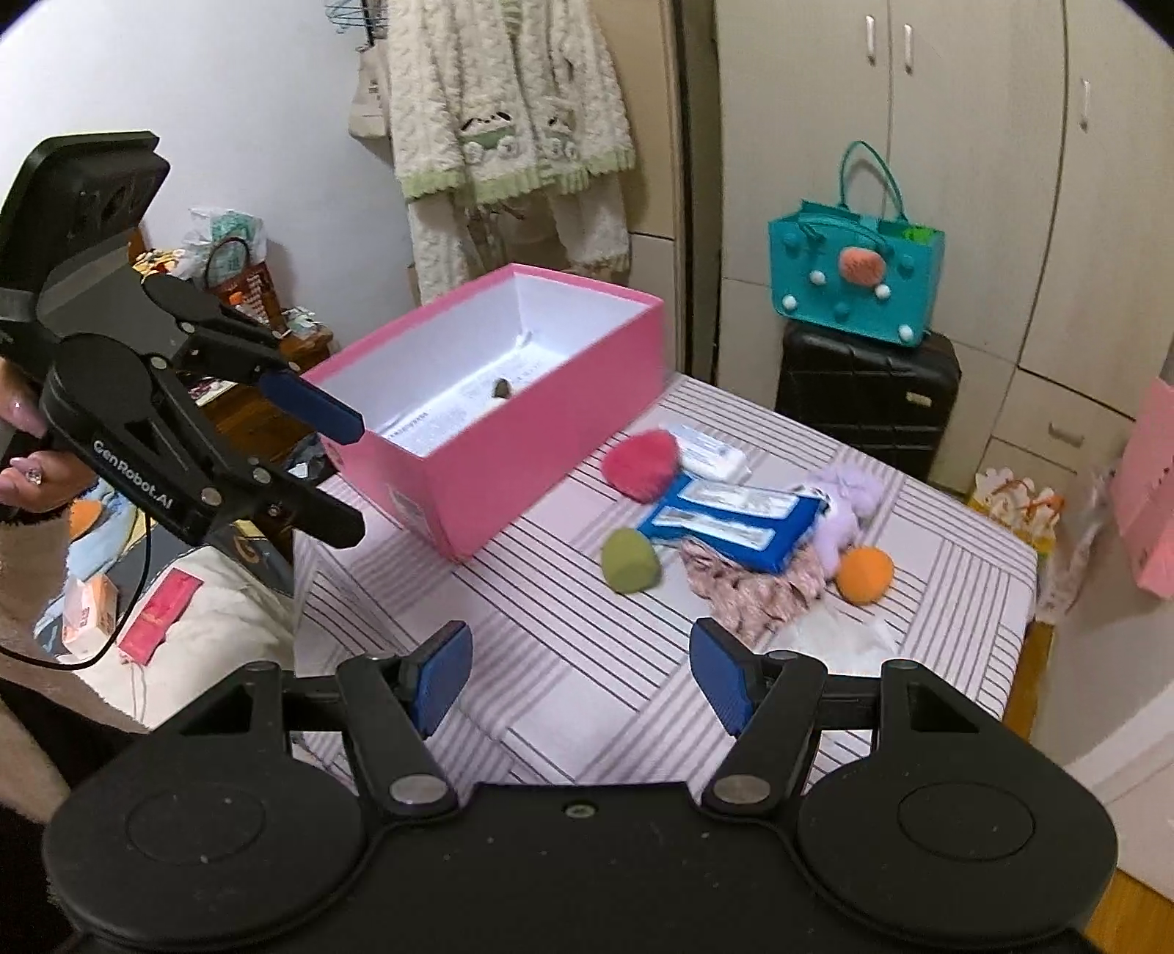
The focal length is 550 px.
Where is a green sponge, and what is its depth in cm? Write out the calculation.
Pixel: (630, 561)
Edge pixels: (619, 528), (638, 591)
Size in the image = sqrt((638 - 619)**2 + (591 - 528)**2) = 66 px
Real size ~ 4.5 cm
Distance = focal length * real size / size in the image = 550 * 4.5 / 66 = 37.5 cm
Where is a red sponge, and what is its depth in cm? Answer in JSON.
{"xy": [640, 456], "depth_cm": 42.6}
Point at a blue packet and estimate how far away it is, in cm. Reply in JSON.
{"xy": [734, 521], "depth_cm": 36.8}
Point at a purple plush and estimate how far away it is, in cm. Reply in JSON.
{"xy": [843, 503], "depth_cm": 36.9}
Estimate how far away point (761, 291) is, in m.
1.082
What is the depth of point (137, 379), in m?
0.136
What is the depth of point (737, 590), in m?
0.331
